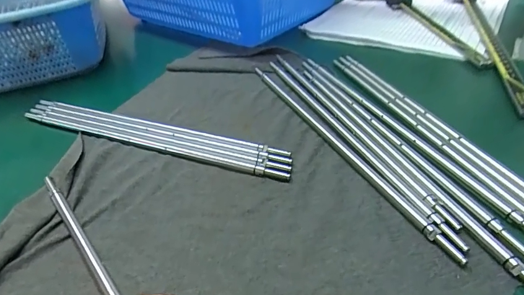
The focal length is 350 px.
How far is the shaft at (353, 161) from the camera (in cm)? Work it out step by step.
Edges: (255, 70), (466, 264)
Actual size ≈ 23.8 cm
Size in pixels = √((466 - 255)² + (264 - 70)²) = 287 px
Depth = focal length × actual size / size in pixels = 350 × 23.8 / 287 = 29.0 cm
